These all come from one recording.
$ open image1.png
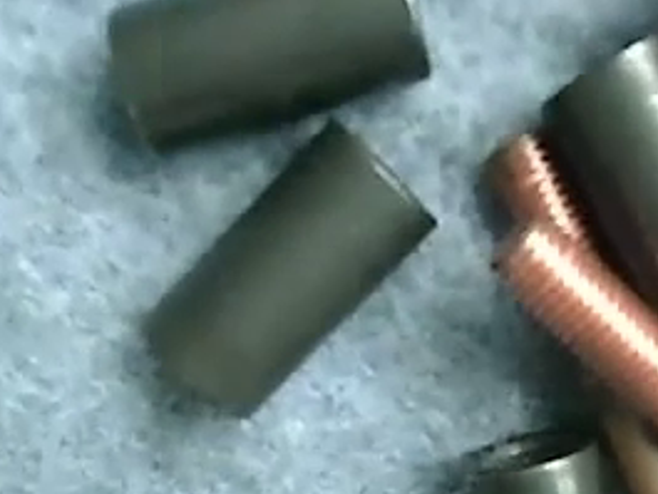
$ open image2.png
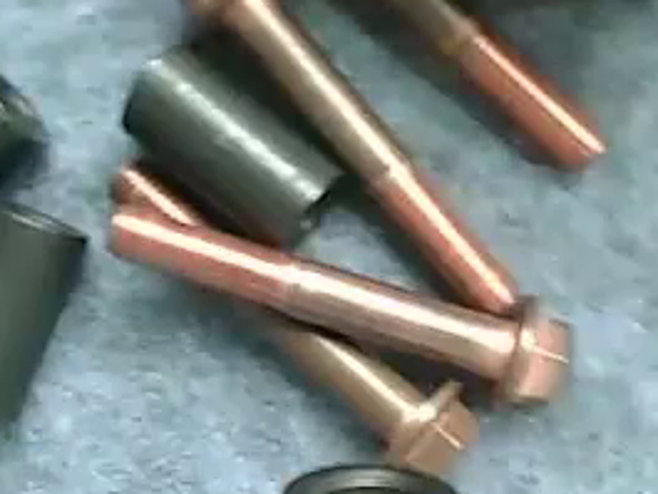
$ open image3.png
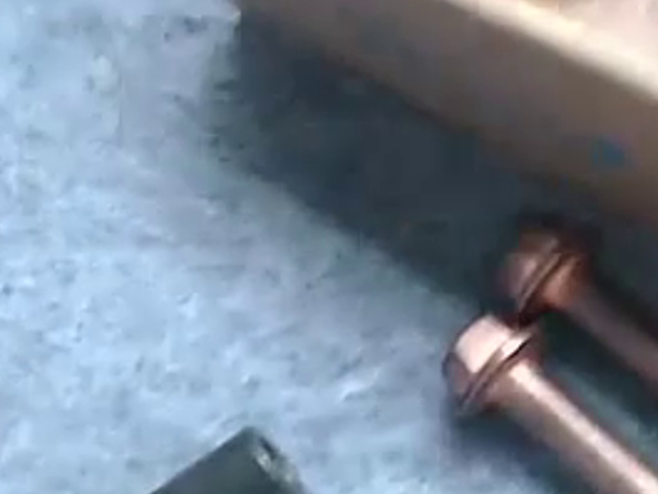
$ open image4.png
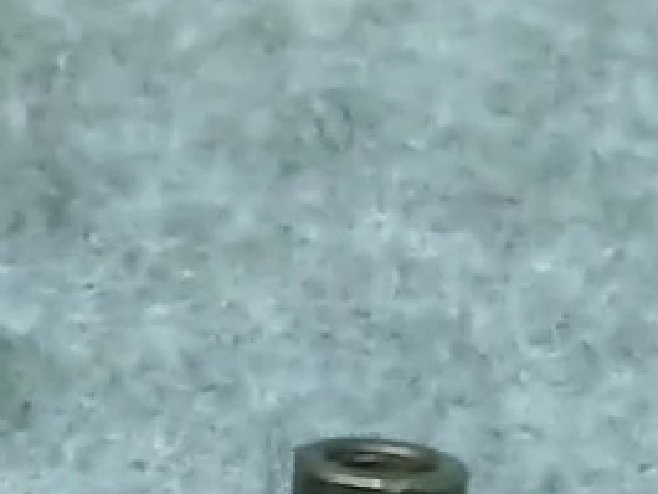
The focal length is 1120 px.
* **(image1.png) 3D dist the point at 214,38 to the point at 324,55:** 1.2 cm
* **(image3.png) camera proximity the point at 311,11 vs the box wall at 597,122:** the box wall at 597,122
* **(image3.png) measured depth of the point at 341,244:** 20.7 cm
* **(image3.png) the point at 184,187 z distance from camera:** 22.3 cm
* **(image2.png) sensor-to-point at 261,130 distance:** 17.9 cm
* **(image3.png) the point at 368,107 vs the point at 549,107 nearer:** the point at 549,107
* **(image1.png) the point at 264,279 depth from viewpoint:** 12.9 cm
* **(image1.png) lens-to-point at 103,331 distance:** 14.6 cm
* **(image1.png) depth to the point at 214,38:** 12.8 cm
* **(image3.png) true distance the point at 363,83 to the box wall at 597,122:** 6.6 cm
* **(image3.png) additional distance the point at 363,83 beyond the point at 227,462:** 4.1 cm
